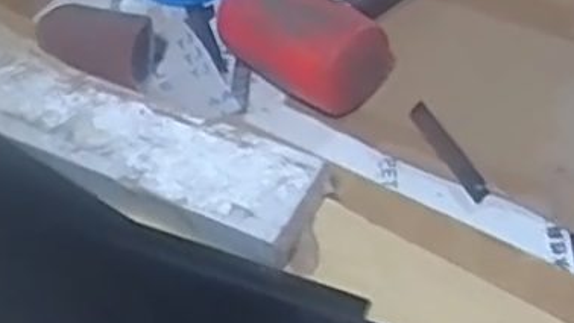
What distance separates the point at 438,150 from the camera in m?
0.673

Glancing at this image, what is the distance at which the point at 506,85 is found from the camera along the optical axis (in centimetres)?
70.4

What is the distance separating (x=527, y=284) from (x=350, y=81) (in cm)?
19.0

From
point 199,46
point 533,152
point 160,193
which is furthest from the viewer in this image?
point 199,46

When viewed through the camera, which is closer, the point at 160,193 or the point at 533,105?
the point at 160,193

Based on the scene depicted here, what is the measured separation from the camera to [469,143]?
675mm

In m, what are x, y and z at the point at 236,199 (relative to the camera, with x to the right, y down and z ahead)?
(-0.034, 0.026, 0.584)

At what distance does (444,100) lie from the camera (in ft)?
2.304

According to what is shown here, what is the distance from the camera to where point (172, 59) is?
737 mm

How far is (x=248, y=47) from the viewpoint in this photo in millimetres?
710

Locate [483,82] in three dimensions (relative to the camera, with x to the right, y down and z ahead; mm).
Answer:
(155, -62, 706)

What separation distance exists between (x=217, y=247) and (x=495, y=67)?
27.9 centimetres

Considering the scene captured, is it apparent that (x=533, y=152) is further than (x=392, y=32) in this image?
No

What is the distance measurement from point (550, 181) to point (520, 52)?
0.130 metres

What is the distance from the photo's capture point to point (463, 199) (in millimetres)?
643

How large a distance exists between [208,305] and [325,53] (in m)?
0.220

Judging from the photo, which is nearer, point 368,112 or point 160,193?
point 160,193

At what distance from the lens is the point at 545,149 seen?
65.9cm

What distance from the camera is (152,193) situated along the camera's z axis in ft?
1.929

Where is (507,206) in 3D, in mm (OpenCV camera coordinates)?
(156, 32, 634)

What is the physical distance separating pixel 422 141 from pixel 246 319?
239 mm

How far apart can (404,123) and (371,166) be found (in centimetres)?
5.0

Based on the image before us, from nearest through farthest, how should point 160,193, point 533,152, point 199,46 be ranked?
1. point 160,193
2. point 533,152
3. point 199,46
